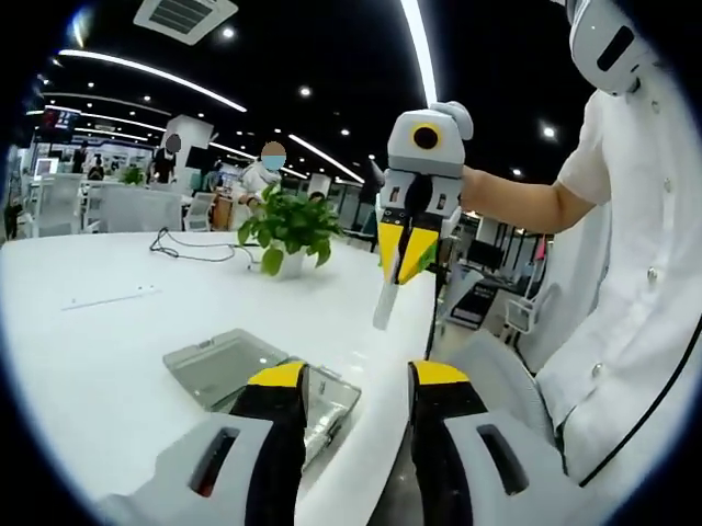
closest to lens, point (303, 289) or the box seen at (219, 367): the box seen at (219, 367)
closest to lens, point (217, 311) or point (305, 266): point (217, 311)
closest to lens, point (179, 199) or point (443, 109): point (443, 109)
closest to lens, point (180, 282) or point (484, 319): point (180, 282)
